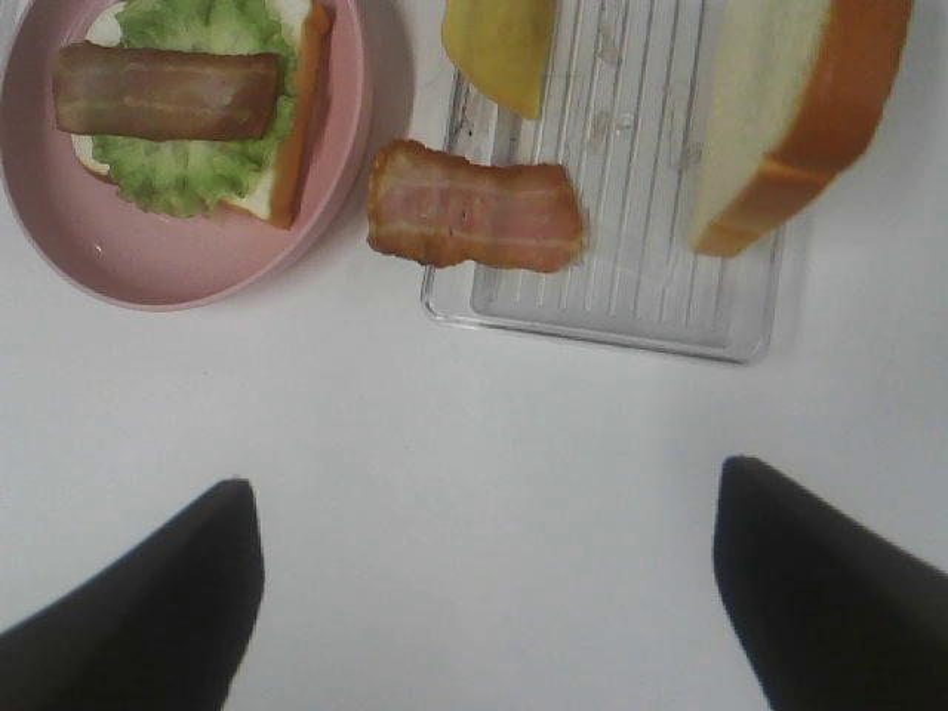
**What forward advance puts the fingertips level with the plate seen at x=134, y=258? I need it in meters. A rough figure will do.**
0.27

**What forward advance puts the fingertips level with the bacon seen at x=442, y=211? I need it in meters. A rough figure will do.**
0.18

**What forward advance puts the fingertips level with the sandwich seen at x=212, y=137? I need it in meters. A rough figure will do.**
0.26

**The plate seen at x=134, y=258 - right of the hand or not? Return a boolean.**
False

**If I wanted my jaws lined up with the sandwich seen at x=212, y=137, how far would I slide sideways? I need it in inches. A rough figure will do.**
5 left

